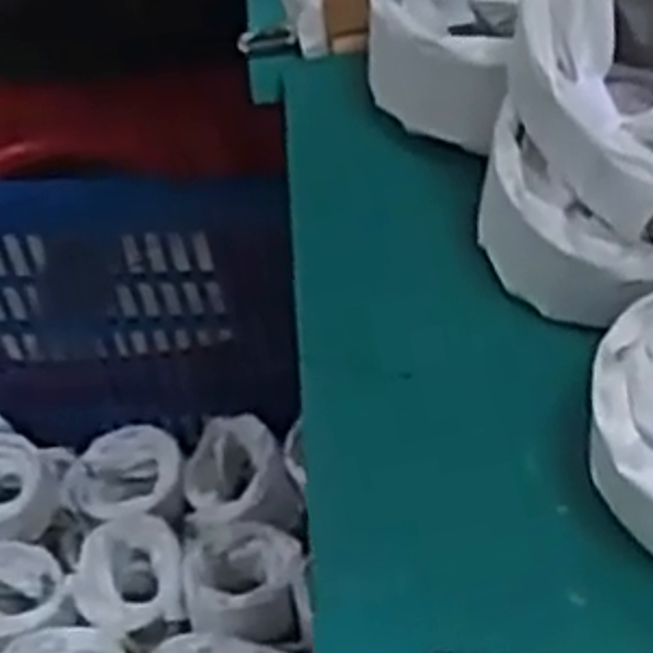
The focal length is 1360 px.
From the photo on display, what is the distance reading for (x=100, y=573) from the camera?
121.2 cm

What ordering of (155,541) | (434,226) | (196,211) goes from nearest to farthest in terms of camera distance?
1. (434,226)
2. (196,211)
3. (155,541)

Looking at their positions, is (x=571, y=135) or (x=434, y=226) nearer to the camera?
(x=571, y=135)

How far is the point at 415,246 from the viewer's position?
0.561m

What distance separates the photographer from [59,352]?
1316mm

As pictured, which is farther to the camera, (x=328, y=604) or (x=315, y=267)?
(x=315, y=267)

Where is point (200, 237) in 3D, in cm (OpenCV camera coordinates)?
(-10.0, -7.1, 108.8)

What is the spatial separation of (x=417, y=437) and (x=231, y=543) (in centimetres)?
73.0

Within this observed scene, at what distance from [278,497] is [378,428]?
0.710m

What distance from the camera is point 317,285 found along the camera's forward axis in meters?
0.593

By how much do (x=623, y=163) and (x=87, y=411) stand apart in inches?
36.51

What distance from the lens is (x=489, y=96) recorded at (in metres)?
0.526

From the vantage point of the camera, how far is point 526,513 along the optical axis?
0.463 meters

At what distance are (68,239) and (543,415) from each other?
685mm

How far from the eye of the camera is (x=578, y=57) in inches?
17.71

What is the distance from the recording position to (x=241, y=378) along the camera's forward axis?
124.8 cm

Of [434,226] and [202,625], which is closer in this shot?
[434,226]

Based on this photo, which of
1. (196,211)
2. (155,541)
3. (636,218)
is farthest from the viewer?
(155,541)

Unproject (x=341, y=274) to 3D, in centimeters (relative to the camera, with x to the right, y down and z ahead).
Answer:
(0.7, -2.2, 58.6)

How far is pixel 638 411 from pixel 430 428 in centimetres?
9.9

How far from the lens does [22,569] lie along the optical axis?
1216mm

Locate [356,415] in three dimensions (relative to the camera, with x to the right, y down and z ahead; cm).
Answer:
(1.2, 3.4, 52.6)

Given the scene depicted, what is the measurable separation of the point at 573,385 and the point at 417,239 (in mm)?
109
